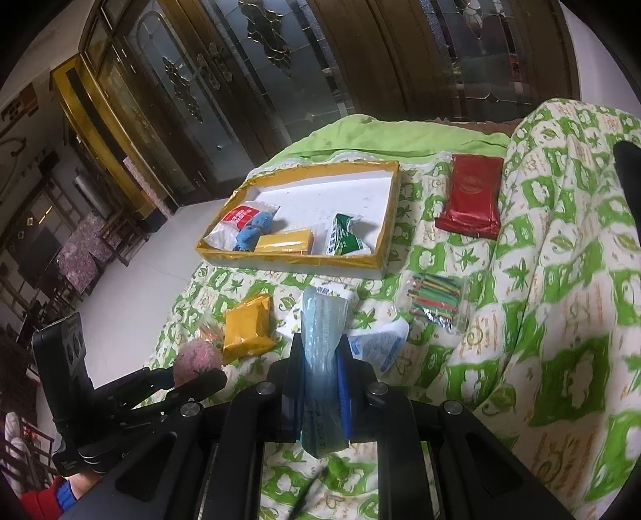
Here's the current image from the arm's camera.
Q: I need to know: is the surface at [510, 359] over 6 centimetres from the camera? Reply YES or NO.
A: YES
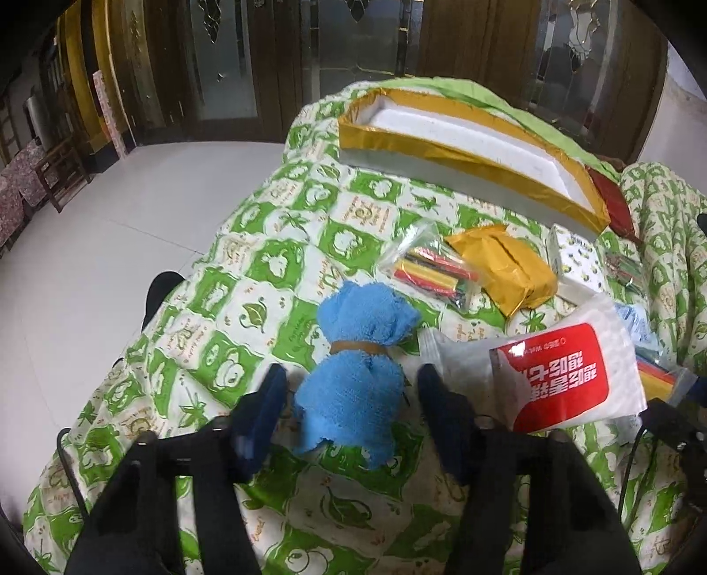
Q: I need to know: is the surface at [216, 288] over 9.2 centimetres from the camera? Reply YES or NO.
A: YES
